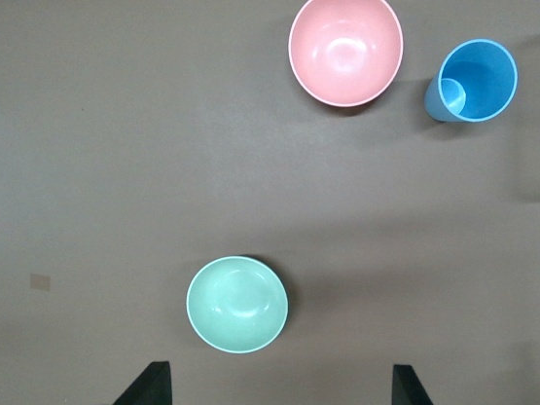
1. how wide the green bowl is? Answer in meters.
The width of the green bowl is 0.136m.
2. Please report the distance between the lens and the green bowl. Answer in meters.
The estimated depth of the green bowl from the camera is 0.547m.
